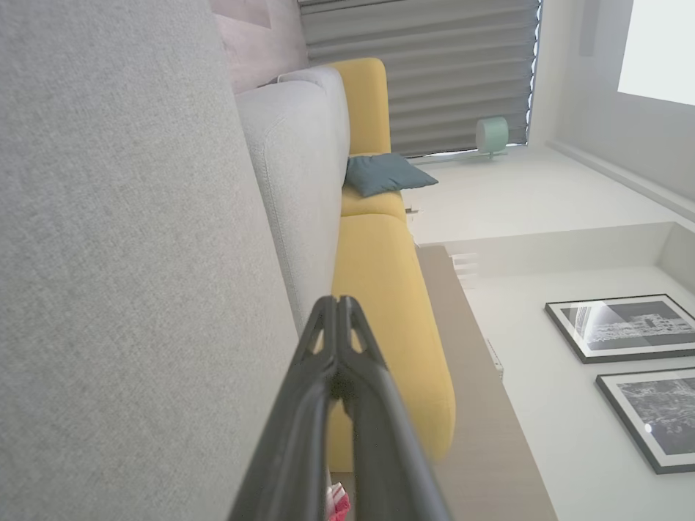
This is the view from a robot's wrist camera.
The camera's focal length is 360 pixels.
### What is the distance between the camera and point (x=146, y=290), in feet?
0.6 feet.

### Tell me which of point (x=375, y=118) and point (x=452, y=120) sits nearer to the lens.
Point (x=375, y=118).

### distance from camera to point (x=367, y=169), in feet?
6.7 feet.

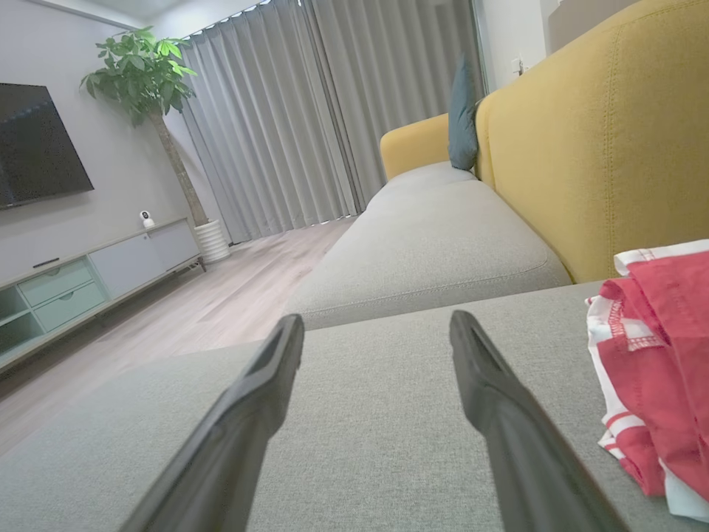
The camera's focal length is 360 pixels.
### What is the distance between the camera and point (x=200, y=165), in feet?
13.7 feet.

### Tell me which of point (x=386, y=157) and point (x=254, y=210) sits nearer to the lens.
Point (x=386, y=157).

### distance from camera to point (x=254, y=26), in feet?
11.9 feet.

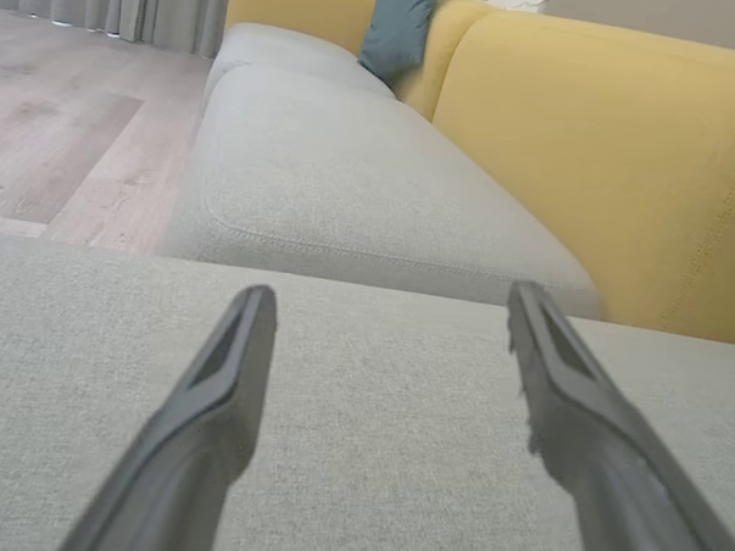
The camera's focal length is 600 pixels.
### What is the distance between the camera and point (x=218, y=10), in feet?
11.4 feet.

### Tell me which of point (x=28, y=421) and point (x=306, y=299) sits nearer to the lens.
Point (x=28, y=421).

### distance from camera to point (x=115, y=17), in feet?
11.0 feet.

